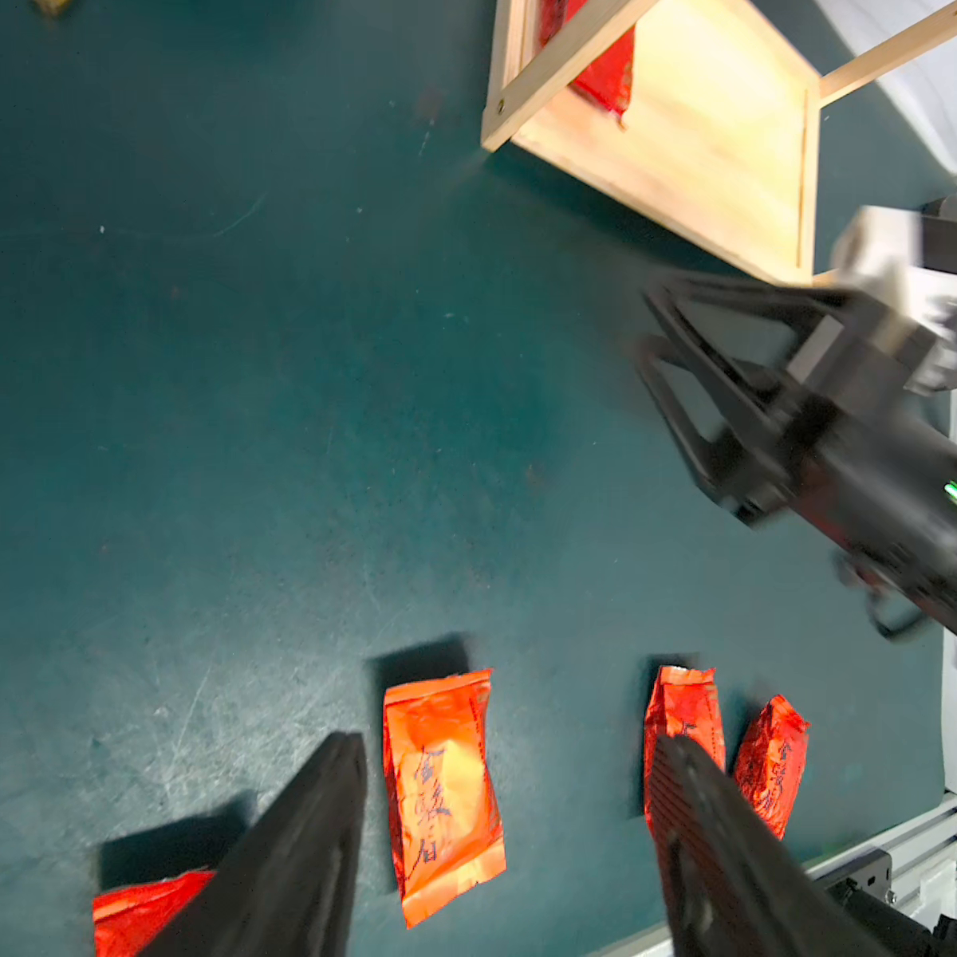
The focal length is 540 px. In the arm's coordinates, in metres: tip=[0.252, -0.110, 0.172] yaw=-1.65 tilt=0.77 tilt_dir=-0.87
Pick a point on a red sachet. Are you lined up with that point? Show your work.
Red sachet: at (772, 752)
Spot straight below the gripper: (295, 606)
Gap right in the picture ≈ 0.319 m
Gap up in the picture ≈ -0.132 m
Picture right, in the arm's axes = (cos(yaw), sin(yaw)) = (cos(-1.65), sin(-1.65)) = (-0.079, -0.997)
Picture up, in the arm's axes = (-sin(yaw), cos(yaw)) = (0.997, -0.079)
Move = gap right × picture right + gap up × picture up = 0.319 × (-0.079, -0.997) + (-0.132) × (0.997, -0.079) = (-0.157, -0.308) m
Target = tip + move = (0.252, -0.110) + (-0.157, -0.308) = (0.095, -0.418) m
Length of the move = √((-0.157)² + (-0.308)²) = 0.346 m
Lined up (within 0.02 m)? 0.346 ≥ 0.02, so no
